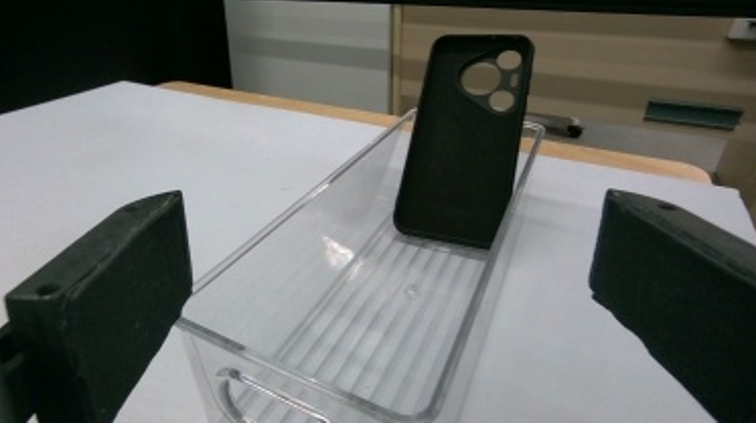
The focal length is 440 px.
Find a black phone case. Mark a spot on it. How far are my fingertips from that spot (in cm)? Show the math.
Where the fingertips would meet: at (386, 213), depth ≈ 11.2 cm
Black phone case: at (467, 140), depth ≈ 32.4 cm
Ahead = object depth - fingertip depth = 32.4 - 11.2 = 21.2 cm
Right of the fingertips ≈ 7.7 cm
Down from the fingertips ≈ -3.8 cm
Total distance = √(ahead² + right² + down²) = √(21.2² + 7.7² + (-3.8)²) = 22.9 cm
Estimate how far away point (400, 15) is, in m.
1.515
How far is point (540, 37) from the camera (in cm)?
133.4
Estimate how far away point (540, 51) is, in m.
1.352
